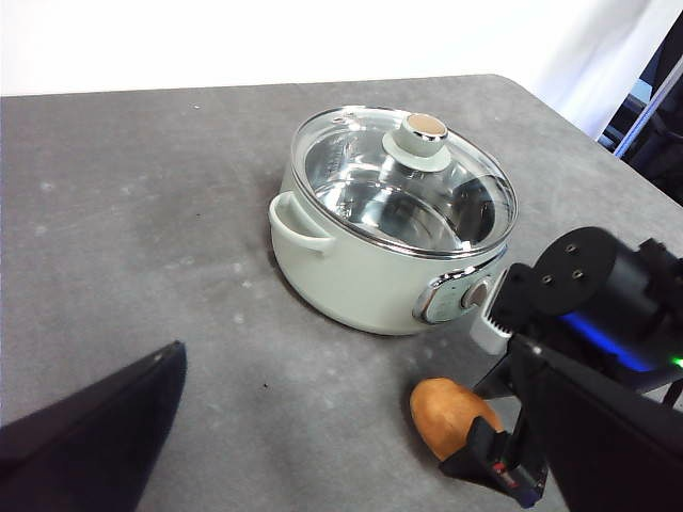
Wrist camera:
distance, fingertips to the pot handle @ (x=321, y=244): 29.4 centimeters
